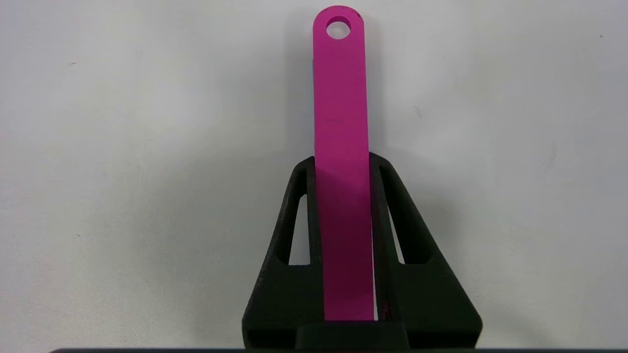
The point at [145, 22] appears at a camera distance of 13.5 cm.
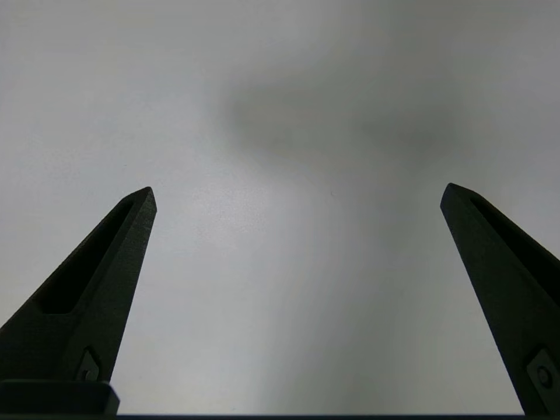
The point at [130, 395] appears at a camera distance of 25.3 cm.
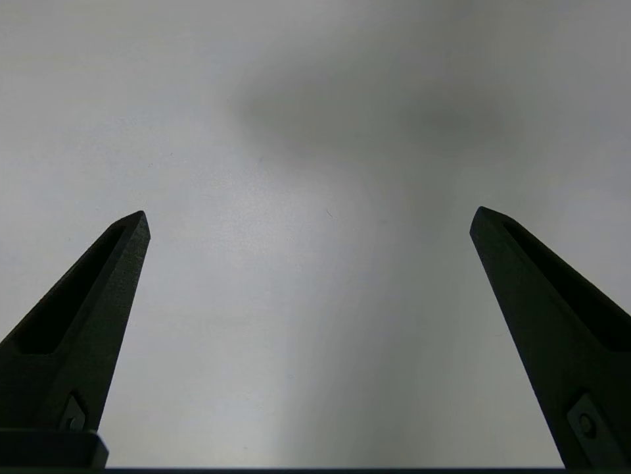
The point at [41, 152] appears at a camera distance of 21.4 cm.
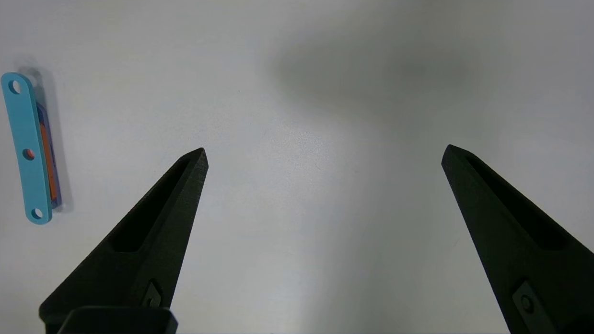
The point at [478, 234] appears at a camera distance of 9.8 cm.
